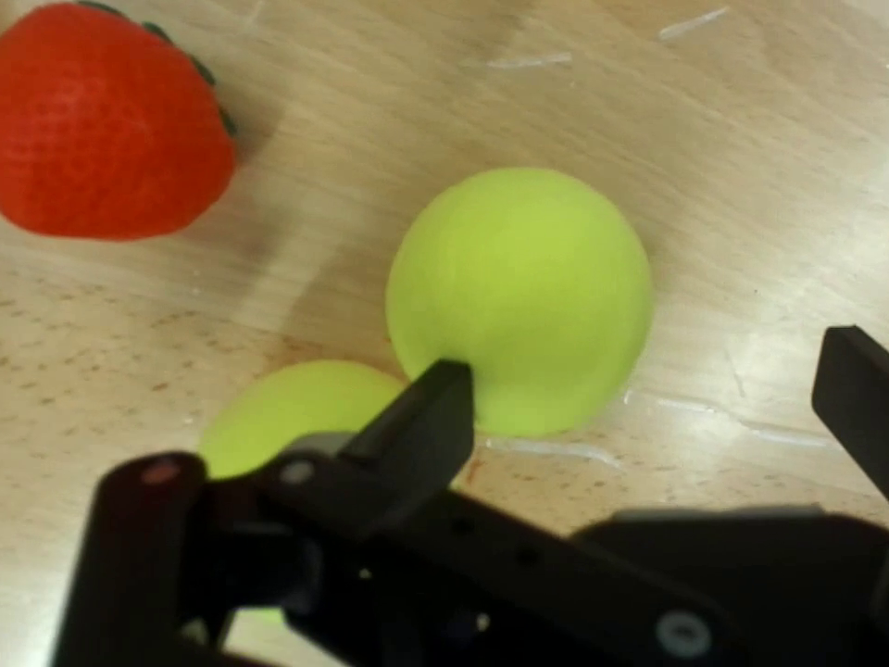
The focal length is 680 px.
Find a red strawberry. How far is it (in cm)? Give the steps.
Position in the image: (89, 135)
Opposite edges: (15, 225), (171, 43)
Size in pixels = √((171 − 15)² + (225 − 43)²) = 240 px
True size ≈ 4.7 cm
Distance from the camera = focal length × true size ÷ size in pixels = 680 × 4.7 ÷ 240 = 13.3 cm
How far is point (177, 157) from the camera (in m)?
0.135
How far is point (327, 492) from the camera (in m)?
0.095
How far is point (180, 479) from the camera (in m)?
0.098
